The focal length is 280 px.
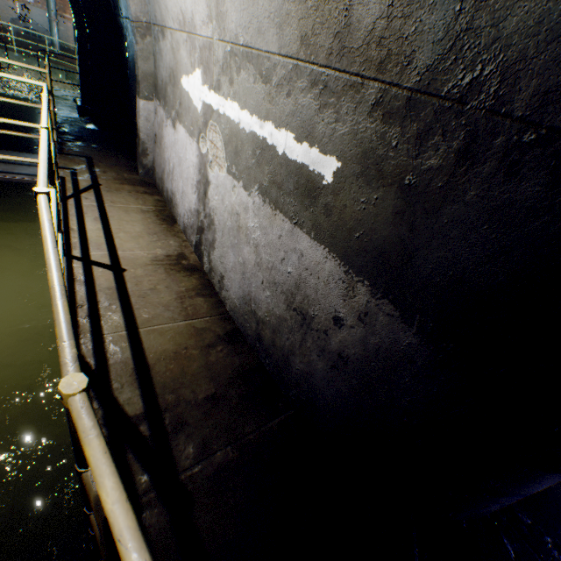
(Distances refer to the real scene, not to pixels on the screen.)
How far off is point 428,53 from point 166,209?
415 centimetres

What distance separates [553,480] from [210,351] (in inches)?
98.0

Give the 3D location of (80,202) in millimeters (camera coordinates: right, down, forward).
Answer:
(-2766, -1071, 3873)

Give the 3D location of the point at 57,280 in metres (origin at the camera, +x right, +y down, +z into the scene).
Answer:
(-0.86, 0.00, 1.08)

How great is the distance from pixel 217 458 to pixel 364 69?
94.9 inches

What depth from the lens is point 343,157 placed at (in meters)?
1.58

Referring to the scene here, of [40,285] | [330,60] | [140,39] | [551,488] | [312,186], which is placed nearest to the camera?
[330,60]

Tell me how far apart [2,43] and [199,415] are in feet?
83.2

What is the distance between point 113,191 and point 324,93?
13.4 ft

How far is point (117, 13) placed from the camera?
5941mm

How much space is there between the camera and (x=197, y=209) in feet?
11.5

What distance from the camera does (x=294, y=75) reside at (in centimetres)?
172

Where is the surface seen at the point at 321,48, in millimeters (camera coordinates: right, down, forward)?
(218, -1241, 1501)

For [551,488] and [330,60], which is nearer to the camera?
[330,60]

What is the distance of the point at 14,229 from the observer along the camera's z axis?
177 inches

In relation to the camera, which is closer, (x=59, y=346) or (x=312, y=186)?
(x=59, y=346)

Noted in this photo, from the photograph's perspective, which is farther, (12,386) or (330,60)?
(12,386)

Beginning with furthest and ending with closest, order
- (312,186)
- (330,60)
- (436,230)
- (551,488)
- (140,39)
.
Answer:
(140,39) → (551,488) → (312,186) → (330,60) → (436,230)

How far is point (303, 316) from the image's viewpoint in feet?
6.86

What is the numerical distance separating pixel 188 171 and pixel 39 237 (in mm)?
2905

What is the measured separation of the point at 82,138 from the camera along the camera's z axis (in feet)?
19.3

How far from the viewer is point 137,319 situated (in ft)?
8.50

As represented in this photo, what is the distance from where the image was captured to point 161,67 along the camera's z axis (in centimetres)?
403
